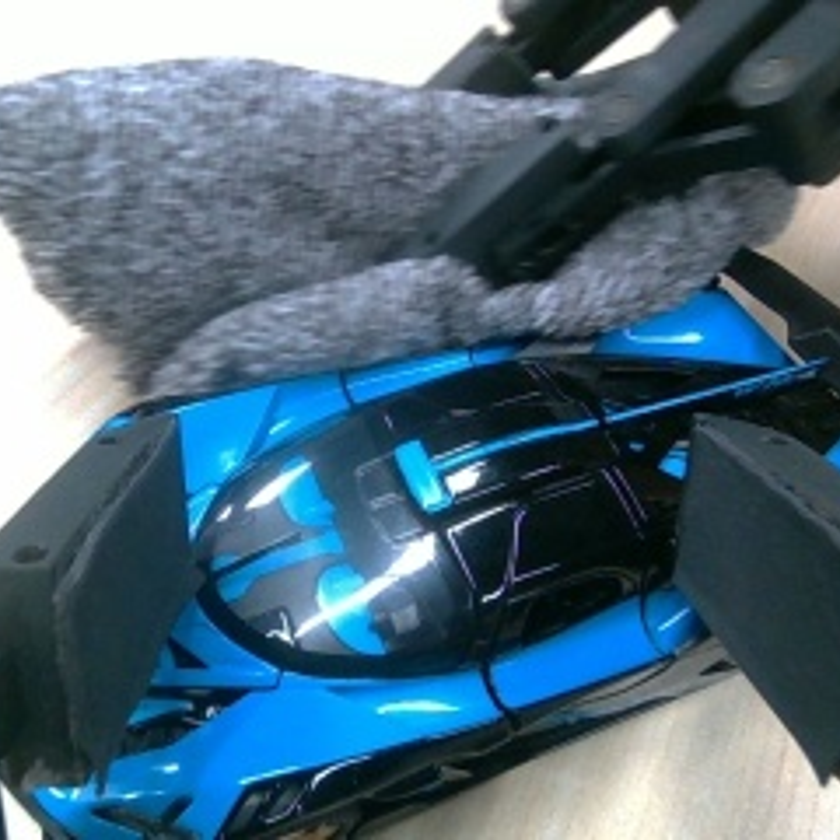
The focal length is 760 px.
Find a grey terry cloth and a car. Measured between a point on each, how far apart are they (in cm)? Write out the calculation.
Grey terry cloth: at (208, 187), depth: about 11.9 cm
Car: at (439, 617), depth: about 9.5 cm
Offset across the image: about 7.0 cm
Depth offset = 11.9 - 9.5 = 2.4 cm
Total distance = sqrt(offset across the image^2 + depth offset^2) = sqrt(7.0^2 + 2.4^2) = 7.4 cm
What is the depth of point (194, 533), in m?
0.103
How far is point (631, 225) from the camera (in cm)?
12.9
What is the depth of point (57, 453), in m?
0.142
